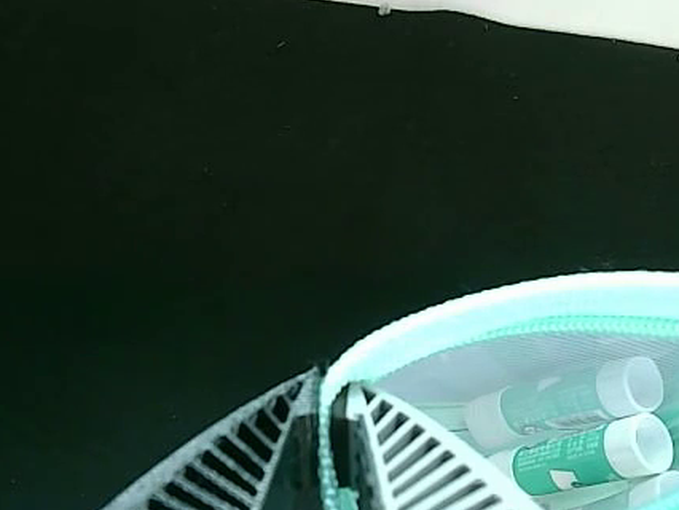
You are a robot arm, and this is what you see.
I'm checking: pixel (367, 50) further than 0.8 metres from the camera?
no
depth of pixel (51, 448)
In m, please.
0.330 metres
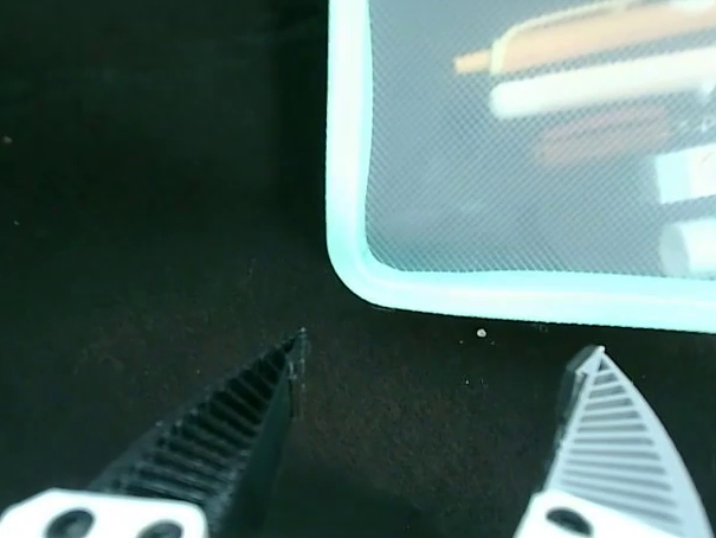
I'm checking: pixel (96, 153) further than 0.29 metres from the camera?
no
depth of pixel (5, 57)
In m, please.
0.217 metres
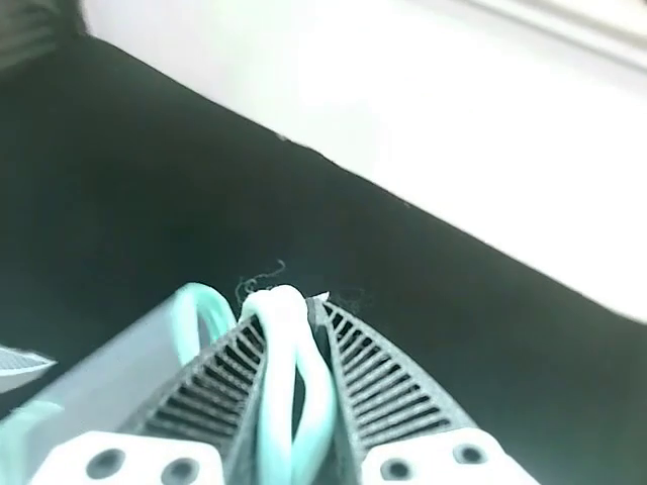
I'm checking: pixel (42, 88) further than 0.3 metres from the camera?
yes
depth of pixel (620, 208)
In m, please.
0.407 metres
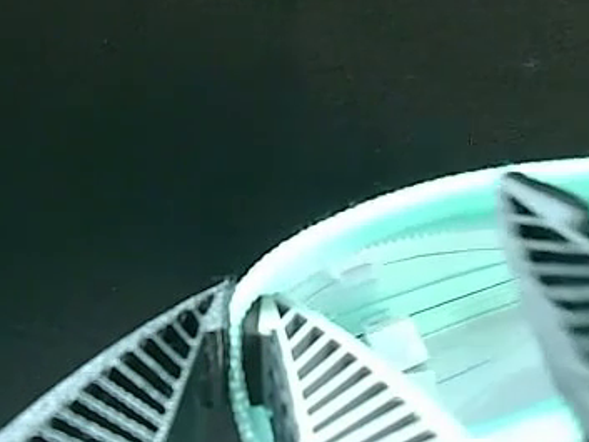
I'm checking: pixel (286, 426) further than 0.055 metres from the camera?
yes
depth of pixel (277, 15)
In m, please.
0.433 metres
